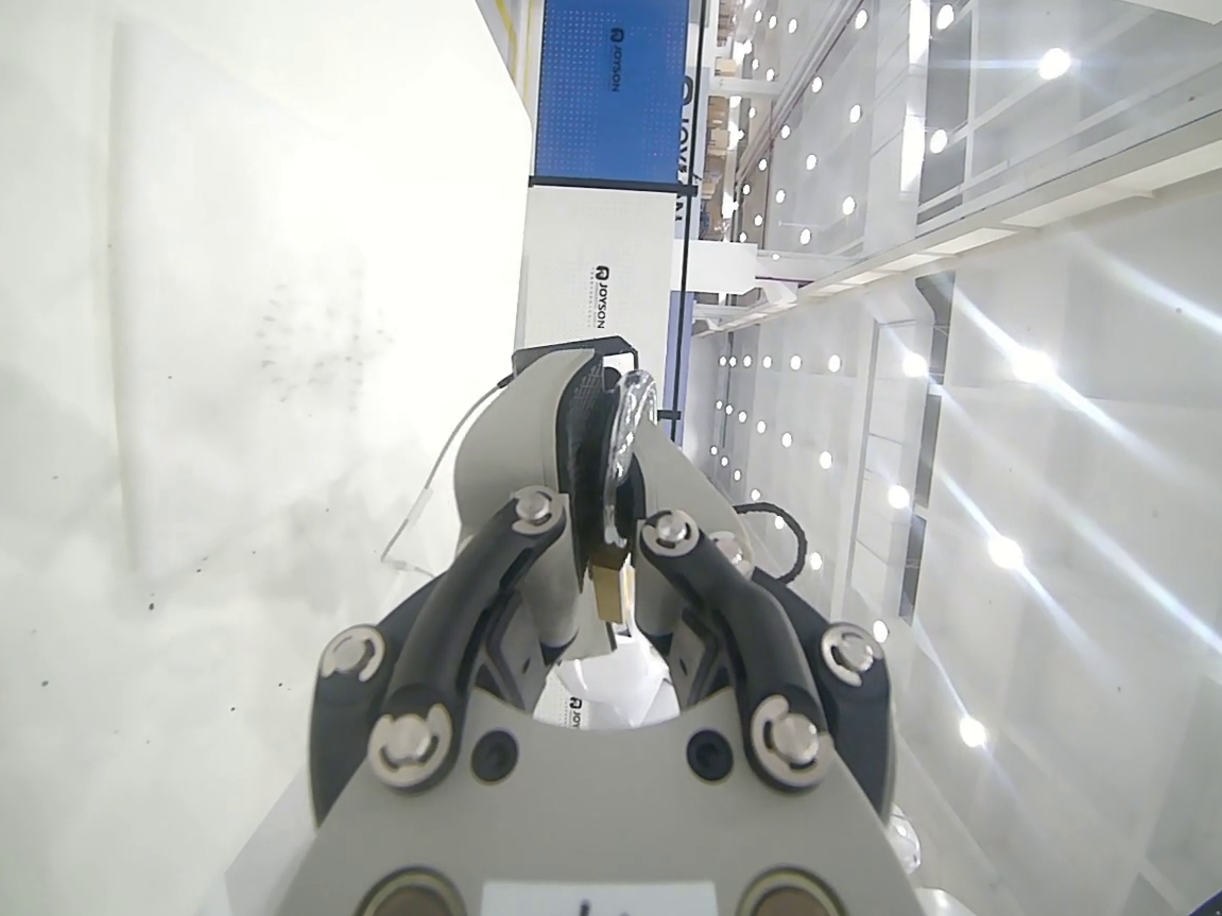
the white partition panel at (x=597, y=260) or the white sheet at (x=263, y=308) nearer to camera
Between the white sheet at (x=263, y=308) and the white partition panel at (x=597, y=260), the nearer to the camera turns out to be the white sheet.
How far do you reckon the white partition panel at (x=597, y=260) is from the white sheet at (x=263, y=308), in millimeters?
Straight-line distance, the white partition panel at (x=597, y=260) to the white sheet at (x=263, y=308): 3470mm.
